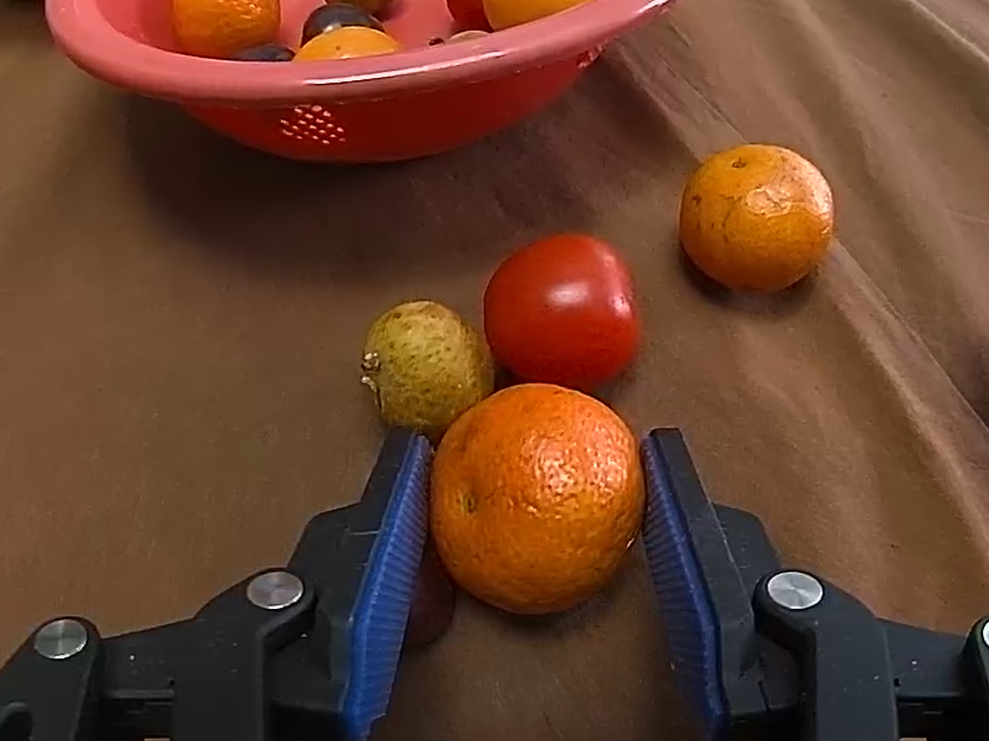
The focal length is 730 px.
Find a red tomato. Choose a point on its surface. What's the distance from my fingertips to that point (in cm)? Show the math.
Where the fingertips would meet: pixel (531, 457), depth: about 13.1 cm
Red tomato: pixel (557, 306), depth: about 14.1 cm
Forward = object depth - fingertip depth = 14.1 - 13.1 = 1.0 cm
Right of the fingertips: about 0.5 cm
Down from the fingertips: about -2.7 cm
Total distance = sqrt(forward^2 + right^2 + down^2) = sqrt(1.0^2 + 0.5^2 + (-2.7)^2) = 2.9 cm
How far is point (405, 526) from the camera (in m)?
0.10
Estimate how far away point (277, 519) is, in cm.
13.7
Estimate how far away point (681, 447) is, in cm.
11.2
